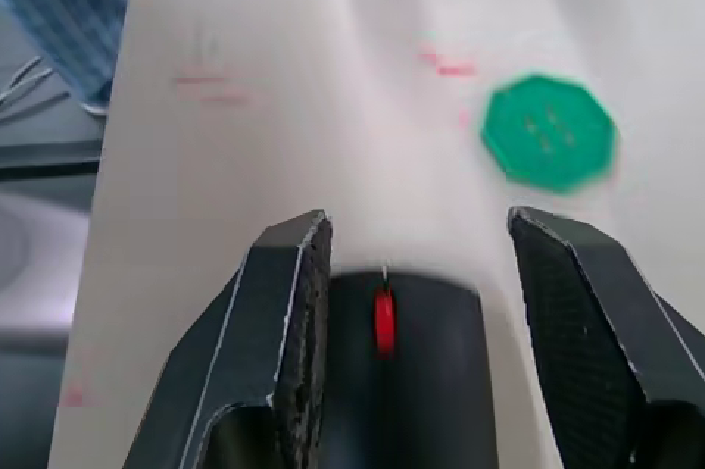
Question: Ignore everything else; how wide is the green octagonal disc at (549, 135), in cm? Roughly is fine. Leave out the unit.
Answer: 5

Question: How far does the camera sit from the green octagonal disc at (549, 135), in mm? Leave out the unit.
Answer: 211

